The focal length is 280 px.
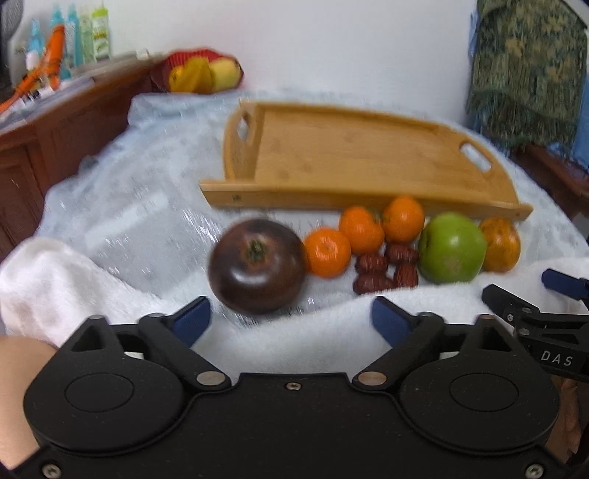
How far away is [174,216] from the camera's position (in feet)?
0.763

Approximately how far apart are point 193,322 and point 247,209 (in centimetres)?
13.9

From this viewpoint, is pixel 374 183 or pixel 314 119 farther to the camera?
pixel 314 119

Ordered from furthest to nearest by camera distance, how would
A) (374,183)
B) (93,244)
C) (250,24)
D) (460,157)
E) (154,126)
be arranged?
(250,24) → (154,126) → (460,157) → (374,183) → (93,244)

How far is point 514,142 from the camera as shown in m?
0.606

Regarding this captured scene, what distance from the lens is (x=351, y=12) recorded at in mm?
553

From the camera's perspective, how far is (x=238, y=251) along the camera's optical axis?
16.1 cm

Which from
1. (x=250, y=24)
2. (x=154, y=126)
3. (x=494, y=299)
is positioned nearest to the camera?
(x=494, y=299)

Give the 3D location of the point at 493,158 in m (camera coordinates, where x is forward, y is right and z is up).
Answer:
(0.306, 0.288, 0.105)

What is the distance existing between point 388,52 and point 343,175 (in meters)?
0.612

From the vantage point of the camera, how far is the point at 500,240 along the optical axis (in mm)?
188

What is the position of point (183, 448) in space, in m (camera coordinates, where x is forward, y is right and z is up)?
(0.037, -0.021, -0.041)

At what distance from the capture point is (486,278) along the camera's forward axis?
191mm

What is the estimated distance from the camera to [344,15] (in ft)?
1.841

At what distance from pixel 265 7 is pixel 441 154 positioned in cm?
59.0

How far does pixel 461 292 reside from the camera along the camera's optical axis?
0.550 feet

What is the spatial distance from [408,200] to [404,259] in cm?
5.1

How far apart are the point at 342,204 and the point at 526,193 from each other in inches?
14.71

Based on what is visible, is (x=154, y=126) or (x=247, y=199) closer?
(x=247, y=199)

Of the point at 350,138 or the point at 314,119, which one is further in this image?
the point at 314,119

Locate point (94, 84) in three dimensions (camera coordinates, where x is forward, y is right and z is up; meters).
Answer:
(0.341, -0.356, 0.263)

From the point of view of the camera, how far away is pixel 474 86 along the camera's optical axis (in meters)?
0.620

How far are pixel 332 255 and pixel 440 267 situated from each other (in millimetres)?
83
